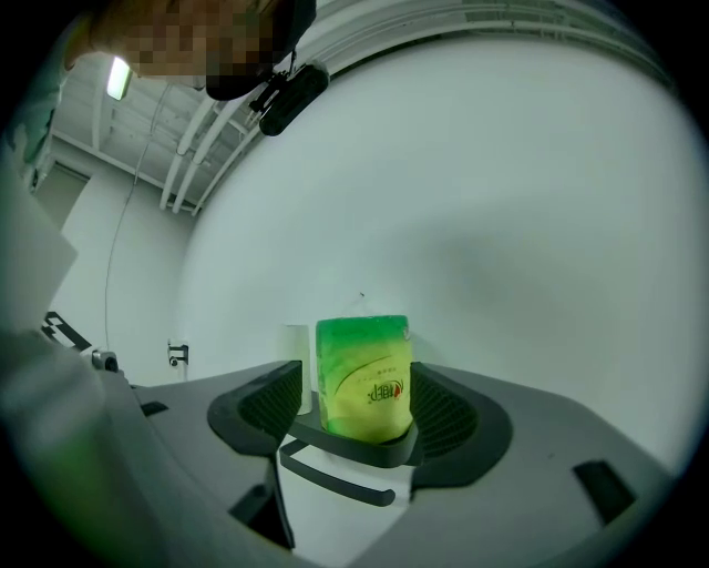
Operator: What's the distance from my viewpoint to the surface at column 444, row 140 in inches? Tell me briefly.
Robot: The surface at column 444, row 140 sits about 8.2 in away.
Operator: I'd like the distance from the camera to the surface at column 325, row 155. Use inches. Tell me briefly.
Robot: Maybe 14.5 in.
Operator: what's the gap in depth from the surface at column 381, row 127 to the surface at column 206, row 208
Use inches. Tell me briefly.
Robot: It's 41.1 in deeper.
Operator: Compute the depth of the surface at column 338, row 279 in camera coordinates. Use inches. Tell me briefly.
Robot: 10.1 in or so.
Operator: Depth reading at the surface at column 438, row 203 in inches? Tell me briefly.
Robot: I'd estimate 7.9 in.
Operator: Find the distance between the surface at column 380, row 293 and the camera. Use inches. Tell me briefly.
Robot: I'd estimate 8.5 in.
